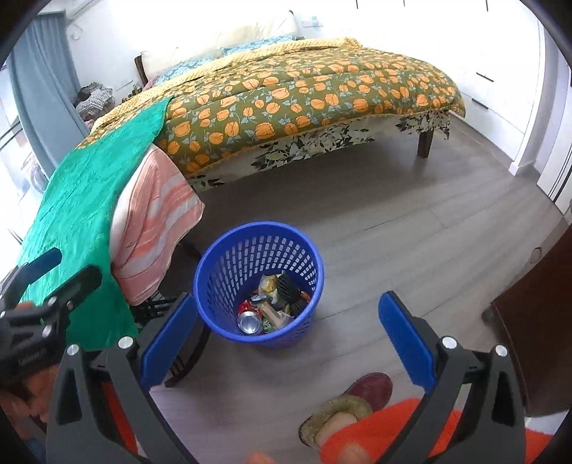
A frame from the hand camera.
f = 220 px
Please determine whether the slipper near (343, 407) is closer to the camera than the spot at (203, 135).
yes
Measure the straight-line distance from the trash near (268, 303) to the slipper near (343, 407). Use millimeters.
327 mm
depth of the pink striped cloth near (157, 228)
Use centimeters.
36.1 cm
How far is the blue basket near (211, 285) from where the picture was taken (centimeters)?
45.4 cm
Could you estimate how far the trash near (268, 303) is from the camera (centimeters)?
55.5 cm
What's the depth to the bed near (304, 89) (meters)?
0.533 m
